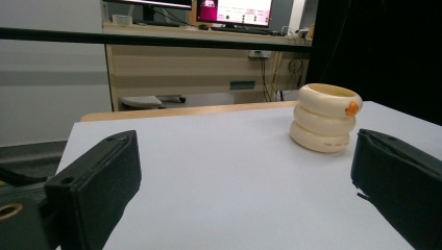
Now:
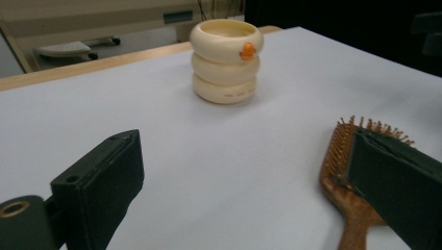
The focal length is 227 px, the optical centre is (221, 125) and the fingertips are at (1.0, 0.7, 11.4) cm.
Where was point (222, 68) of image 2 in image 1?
[324, 120]
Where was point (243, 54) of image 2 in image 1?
[348, 110]
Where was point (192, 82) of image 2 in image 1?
[290, 131]
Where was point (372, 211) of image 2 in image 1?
out of view
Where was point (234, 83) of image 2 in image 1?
[333, 134]
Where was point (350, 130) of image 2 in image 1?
out of view
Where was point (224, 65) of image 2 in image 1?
[328, 117]
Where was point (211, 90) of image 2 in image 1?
[311, 137]
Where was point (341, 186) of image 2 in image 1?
out of view
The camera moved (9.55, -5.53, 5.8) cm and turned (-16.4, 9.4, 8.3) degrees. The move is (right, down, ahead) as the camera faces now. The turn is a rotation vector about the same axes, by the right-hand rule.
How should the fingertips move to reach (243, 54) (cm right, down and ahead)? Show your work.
Match in image 1: (348, 110)
Lens distortion: small
Without the rotation = (348, 110) rotated by (16.4, -9.4, -8.3) degrees = (302, 29)
Shift in x = 302 − 243 = 59 px
Pixels from centre = 302 − 221 = 81 px
Depth = (focal length × move right − pixels from centre × move ahead) / shift = (227 × 9.55 − 81 × 5.8) / 59 = (2167.85 − 469.8) / 59 = 1698.05 / 59 = 28.8 cm
Right of the camera = (x − centre x) × depth / focal length = (243 − 221) × 28.8 / 227 = 2.8 cm
Down from the camera = (y − centre y) × depth / focal length = (54 − 125) × 28.8 / 227 = -9.0 cm
From the fingertips = (right, down, depth) − fingertips = (2.8, -9.0, 28.8) − (1.0, 0.7, 11.4) = (1.8, -9.7, 17.4) cm
Is that point where the fingertips would close? no
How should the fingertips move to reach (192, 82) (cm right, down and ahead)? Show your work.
Match in image 1: (290, 131)
Lens distortion: small
Without the rotation = (290, 131) rotated by (16.4, -9.4, -8.3) degrees = (248, 58)
Shift in x = 248 − 192 = 56 px
Pixels from centre = 248 − 221 = 27 px
Depth = (focal length × move right − pixels from centre × move ahead) / shift = (227 × 9.55 − 27 × 5.8) / 56 = (2167.85 − 156.6) / 56 = 2011.25 / 56 = 35.9 cm
Right of the camera = (x − centre x) × depth / focal length = (192 − 221) × 35.9 / 227 = -4.6 cm
Down from the camera = (y − centre y) × depth / focal length = (82 − 125) × 35.9 / 227 = -6.8 cm
From the fingertips = (right, down, depth) − fingertips = (-4.6, -6.8, 35.9) − (1.0, 0.7, 11.4) = (-5.6, -7.5, 24.5) cm
Is that point where the fingertips would close? no
